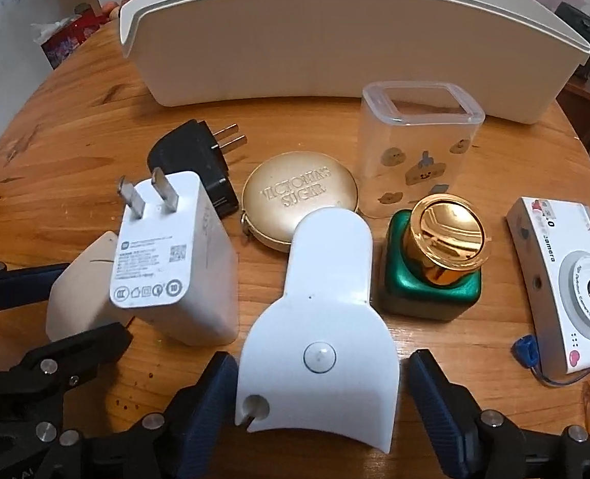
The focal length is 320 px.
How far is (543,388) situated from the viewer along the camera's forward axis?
9.7 cm

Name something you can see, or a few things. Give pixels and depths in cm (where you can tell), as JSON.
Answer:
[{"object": "gold compact", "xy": [300, 204], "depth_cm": 13.2}, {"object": "clear cup", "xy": [415, 148]}, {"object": "black charger", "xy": [196, 158], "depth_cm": 14.3}, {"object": "long white plastic bin", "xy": [345, 40], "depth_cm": 15.0}, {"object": "small blue tag", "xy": [527, 350], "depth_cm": 10.2}]

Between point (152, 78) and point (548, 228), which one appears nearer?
point (548, 228)

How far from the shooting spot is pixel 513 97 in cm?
15.7

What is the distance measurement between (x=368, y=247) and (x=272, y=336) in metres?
0.043

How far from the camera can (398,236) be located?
111mm

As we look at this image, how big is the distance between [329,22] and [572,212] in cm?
16.3

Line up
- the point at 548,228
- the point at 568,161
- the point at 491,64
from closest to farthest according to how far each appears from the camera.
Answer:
the point at 548,228 → the point at 491,64 → the point at 568,161

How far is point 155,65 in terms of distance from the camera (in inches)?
6.51

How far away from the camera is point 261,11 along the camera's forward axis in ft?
0.443

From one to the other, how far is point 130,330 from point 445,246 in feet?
0.442

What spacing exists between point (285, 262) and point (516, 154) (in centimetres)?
16.6

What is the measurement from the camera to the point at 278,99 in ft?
0.654

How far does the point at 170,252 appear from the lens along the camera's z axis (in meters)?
0.084

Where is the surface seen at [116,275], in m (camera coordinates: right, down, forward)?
(-0.052, 0.009, 0.082)

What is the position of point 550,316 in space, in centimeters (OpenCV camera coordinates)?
(10.9, 3.0, 10.0)

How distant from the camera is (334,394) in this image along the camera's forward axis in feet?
0.281

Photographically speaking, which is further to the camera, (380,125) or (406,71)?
(406,71)
